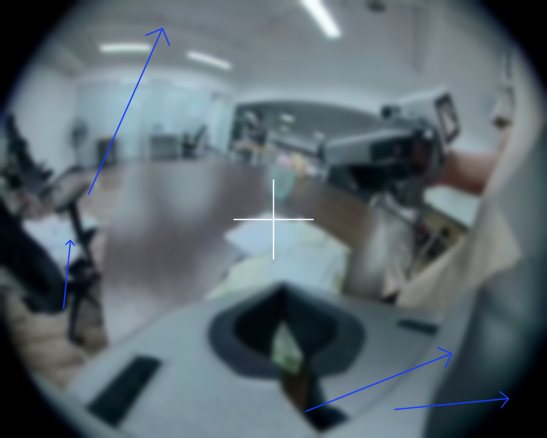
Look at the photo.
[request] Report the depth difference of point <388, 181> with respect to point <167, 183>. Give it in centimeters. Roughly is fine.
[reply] About -16 cm.
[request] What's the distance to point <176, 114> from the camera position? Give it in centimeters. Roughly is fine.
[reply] The depth is 274 cm.
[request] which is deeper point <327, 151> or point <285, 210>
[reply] Point <285, 210> is the more distant one.
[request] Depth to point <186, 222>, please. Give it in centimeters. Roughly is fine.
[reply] Close to 22 cm.
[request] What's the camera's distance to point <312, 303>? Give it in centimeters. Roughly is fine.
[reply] It's roughly 7 cm from the lens.
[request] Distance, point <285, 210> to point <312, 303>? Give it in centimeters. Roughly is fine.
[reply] They're about 31 cm apart.
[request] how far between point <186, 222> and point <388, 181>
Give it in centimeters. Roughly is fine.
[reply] That's roughly 34 cm.
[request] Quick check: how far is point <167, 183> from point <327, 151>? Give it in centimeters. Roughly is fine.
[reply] Somewhere around 42 cm.
